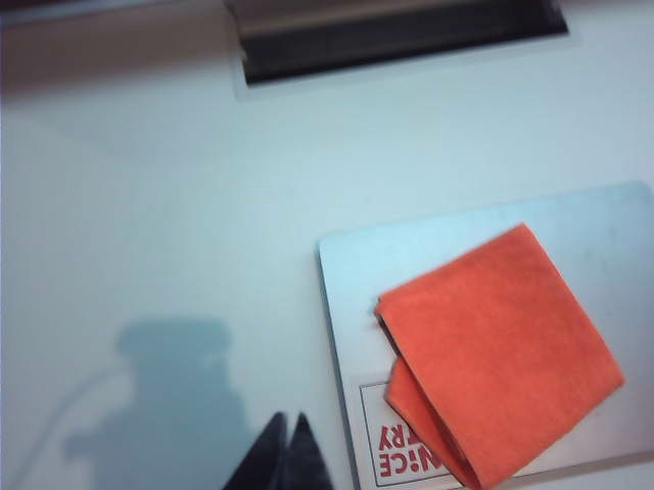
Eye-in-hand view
distance from camera to the spot at pixel <460, 21>: 55.5 centimeters
measured depth of the spot at pixel <431, 334>: 39.9 centimeters
the spot at pixel <637, 279> / the spot at pixel <308, 423> distance: 32.4 centimeters
the spot at pixel <308, 423> observed depth: 41.0 centimeters
the spot at pixel <442, 47> observed depth: 54.4 centimeters
estimated 3D distance, the spot at pixel <349, 111> to the spot at pixel <460, 21>: 18.0 centimeters
measured distance the spot at pixel <442, 47> to the spot at pixel <604, 313>: 33.9 centimeters
